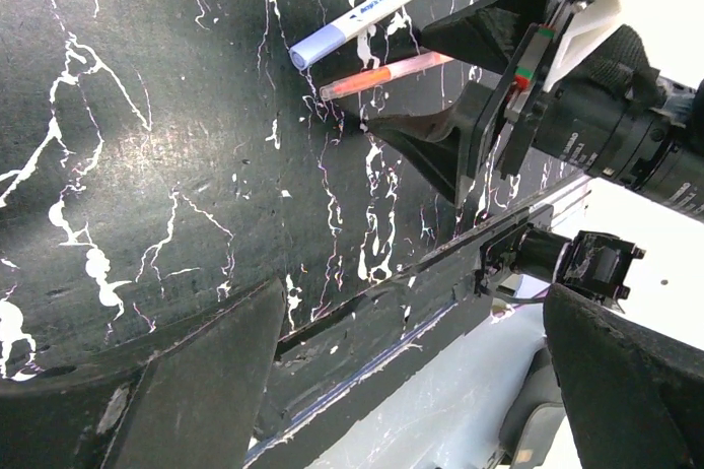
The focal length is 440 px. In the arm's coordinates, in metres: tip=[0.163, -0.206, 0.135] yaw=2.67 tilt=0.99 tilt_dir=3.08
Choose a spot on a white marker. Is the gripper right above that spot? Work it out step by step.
White marker: pixel (347, 26)
Where the gripper would land: (208, 193)
Error right in the image ≈ 0.097 m
Error up in the image ≈ 0.065 m
Image right, in the arm's axes = (cos(yaw), sin(yaw)) = (cos(2.67), sin(2.67)) = (-0.891, 0.454)
Image up, in the arm's axes = (-sin(yaw), cos(yaw)) = (-0.454, -0.891)
Move = error right × image right + error up × image up = 0.097 × (-0.891, 0.454) + 0.065 × (-0.454, -0.891) = (-0.116, -0.014) m
Target = tip + move = (0.163, -0.206) + (-0.116, -0.014) = (0.047, -0.220) m
Length of the move = √((-0.116)² + (-0.014)²) = 0.117 m
Lined up (within 0.02 m)? 0.117 ≥ 0.02, so no
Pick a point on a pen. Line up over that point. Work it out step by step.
Pen: pixel (374, 77)
Where the gripper would land: (208, 193)
Error right in the image ≈ 0.116 m
Error up in the image ≈ 0.034 m
Image right, in the arm's axes = (cos(yaw), sin(yaw)) = (cos(2.67), sin(2.67)) = (-0.891, 0.454)
Image up, in the arm's axes = (-sin(yaw), cos(yaw)) = (-0.454, -0.891)
Move = error right × image right + error up × image up = 0.116 × (-0.891, 0.454) + 0.034 × (-0.454, -0.891) = (-0.119, 0.022) m
Target = tip + move = (0.163, -0.206) + (-0.119, 0.022) = (0.044, -0.184) m
Length of the move = √((-0.119)² + 0.022²) = 0.121 m
Lined up already (within 0.02 m)? 0.121 ≥ 0.02, so no
